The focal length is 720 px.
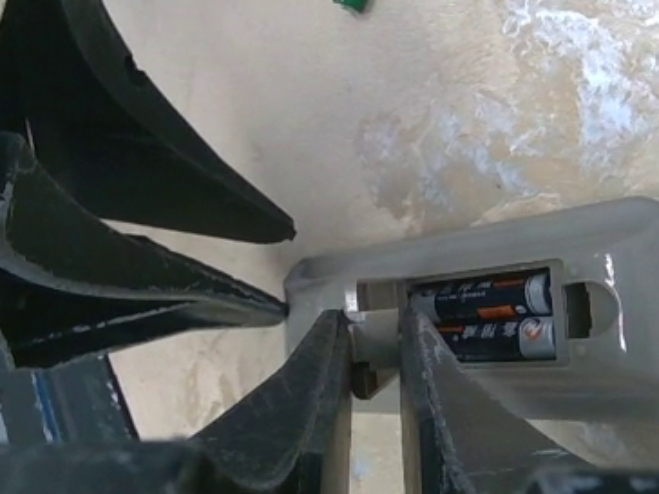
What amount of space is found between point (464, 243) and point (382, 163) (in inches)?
2.33

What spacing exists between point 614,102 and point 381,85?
3.31 inches

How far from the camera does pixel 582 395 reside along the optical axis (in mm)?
157

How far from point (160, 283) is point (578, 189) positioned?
0.354 feet

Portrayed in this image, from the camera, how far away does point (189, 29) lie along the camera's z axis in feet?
1.08

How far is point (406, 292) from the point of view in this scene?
191 mm

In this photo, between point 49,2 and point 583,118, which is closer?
point 49,2

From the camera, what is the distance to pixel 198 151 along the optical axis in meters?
0.21

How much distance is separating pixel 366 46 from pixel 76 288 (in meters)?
0.13

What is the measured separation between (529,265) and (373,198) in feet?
0.26

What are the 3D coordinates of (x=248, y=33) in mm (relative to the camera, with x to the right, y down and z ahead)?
(-33, -87, 294)

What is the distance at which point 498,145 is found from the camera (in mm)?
198

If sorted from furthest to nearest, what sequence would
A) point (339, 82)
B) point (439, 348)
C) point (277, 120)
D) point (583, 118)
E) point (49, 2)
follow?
point (277, 120), point (339, 82), point (583, 118), point (49, 2), point (439, 348)

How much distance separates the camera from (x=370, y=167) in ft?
0.77

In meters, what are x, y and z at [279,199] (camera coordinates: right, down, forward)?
(-0.018, -0.018, 0.269)

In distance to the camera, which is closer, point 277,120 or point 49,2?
point 49,2

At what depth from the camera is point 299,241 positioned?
259 mm

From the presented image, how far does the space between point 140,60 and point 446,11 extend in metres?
0.20

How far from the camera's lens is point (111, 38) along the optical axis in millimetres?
178

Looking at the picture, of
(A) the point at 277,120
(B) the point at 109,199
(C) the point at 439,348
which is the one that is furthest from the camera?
(A) the point at 277,120

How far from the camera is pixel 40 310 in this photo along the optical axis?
189mm

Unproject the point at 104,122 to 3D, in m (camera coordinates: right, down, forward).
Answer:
(-0.058, -0.032, 0.187)
